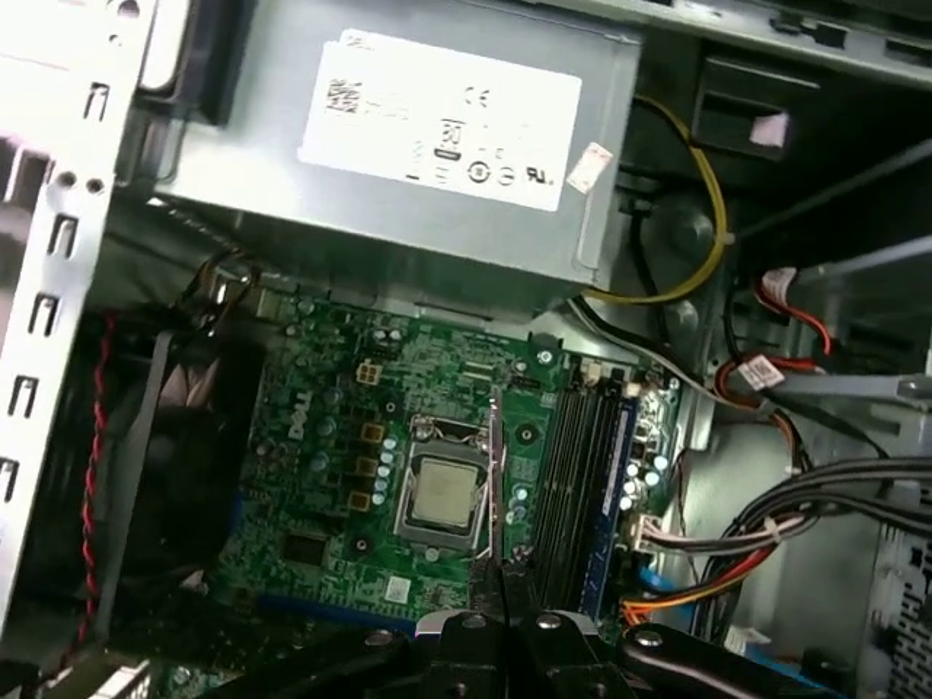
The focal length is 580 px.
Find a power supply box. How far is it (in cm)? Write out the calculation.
Location: (437, 131)
Endpoints: (230, 110), (613, 178)
Span in the image = √((613 - 230)² + (178 - 110)²) = 389 px
Physical span ≈ 11.7 cm
Distance = focal length · physical span / span in the image = 580 · 11.7 / 389 = 17.4 cm
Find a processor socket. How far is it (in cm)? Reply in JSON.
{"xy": [440, 492], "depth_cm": 30.5}
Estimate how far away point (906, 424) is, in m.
0.280
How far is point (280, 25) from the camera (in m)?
0.172
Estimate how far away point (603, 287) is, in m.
0.329
